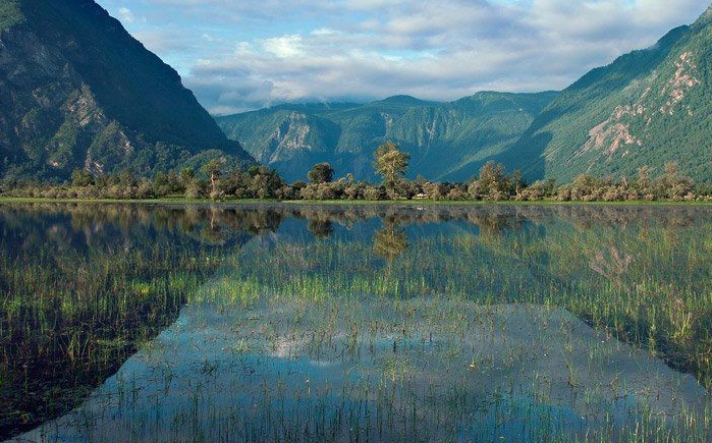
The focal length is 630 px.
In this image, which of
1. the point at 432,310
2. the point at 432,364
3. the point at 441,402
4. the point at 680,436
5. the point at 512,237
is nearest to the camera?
the point at 680,436

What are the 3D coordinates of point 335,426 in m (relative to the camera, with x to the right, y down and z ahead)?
(-0.35, 4.16, 13.10)

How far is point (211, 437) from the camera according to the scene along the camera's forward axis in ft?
41.8

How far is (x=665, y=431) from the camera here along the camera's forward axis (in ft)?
39.4

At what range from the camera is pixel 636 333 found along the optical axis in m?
19.8

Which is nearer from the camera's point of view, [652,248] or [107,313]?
[107,313]

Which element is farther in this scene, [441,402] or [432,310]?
[432,310]

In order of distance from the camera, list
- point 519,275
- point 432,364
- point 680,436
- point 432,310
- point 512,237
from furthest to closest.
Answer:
1. point 512,237
2. point 519,275
3. point 432,310
4. point 432,364
5. point 680,436

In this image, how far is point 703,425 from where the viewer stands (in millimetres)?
12289

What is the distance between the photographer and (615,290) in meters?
26.8

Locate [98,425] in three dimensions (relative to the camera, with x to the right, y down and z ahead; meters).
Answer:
(-5.16, 4.13, 13.73)

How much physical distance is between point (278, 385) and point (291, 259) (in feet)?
77.7

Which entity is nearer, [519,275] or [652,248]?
[519,275]

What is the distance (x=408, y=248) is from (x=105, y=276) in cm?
1947

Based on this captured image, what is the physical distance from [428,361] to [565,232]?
137 ft

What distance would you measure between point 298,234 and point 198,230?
10457mm

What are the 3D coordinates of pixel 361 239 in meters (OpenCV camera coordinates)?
(0.61, 1.51, 52.24)

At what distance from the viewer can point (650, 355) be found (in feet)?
56.9

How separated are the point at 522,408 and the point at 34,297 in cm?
2186

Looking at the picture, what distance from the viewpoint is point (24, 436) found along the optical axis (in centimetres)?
1327

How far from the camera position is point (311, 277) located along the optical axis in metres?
32.0

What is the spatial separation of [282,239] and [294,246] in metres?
5.86

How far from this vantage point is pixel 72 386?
53.3ft
